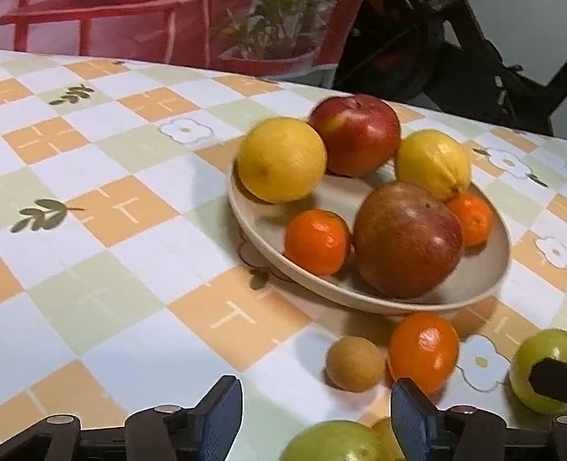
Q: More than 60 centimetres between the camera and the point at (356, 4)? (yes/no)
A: yes
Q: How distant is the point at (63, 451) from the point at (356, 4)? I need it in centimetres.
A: 138.6 centimetres
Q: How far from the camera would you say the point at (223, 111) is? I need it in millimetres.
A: 428 millimetres
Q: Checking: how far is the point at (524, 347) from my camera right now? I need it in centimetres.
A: 23.2 centimetres
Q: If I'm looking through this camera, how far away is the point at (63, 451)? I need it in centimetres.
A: 7.9 centimetres
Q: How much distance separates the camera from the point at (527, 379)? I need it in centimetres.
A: 22.0 centimetres
